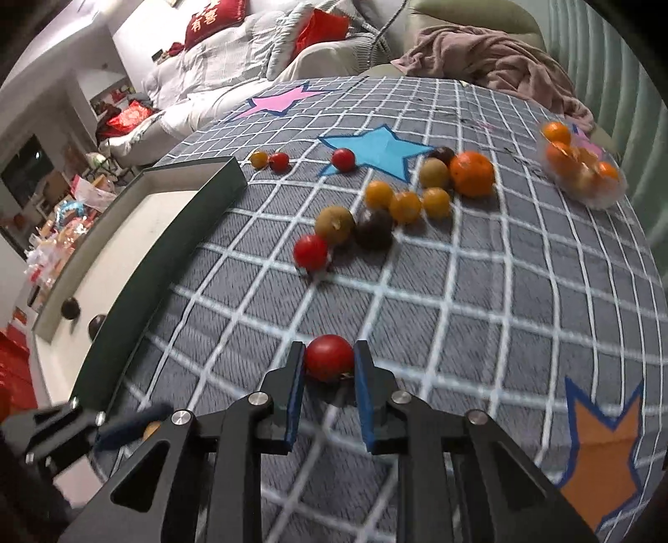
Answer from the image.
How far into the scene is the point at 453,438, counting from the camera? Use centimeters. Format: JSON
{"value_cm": 6.3}
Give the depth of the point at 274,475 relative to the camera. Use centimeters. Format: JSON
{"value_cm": 10.0}
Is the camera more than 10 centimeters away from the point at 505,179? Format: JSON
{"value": true}
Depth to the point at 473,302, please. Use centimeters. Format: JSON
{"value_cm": 13.0}
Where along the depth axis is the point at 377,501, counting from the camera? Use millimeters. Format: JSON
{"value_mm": 85}
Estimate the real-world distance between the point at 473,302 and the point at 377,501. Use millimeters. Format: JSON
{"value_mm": 117}
